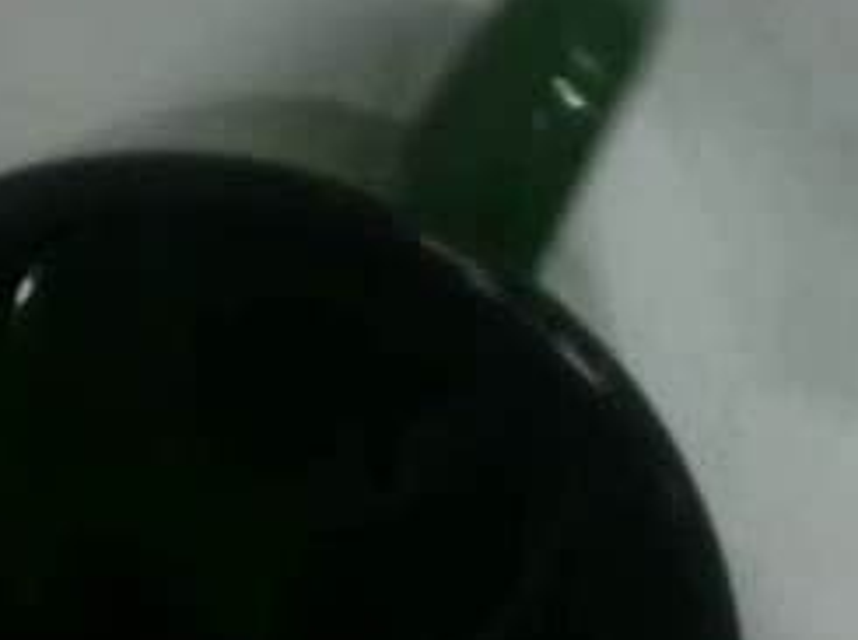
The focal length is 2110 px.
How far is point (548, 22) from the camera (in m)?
0.227
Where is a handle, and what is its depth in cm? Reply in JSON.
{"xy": [523, 106], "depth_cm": 22.7}
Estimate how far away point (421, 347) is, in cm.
21.2
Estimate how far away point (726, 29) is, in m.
0.234
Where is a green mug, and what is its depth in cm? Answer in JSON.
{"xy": [148, 487], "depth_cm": 22.1}
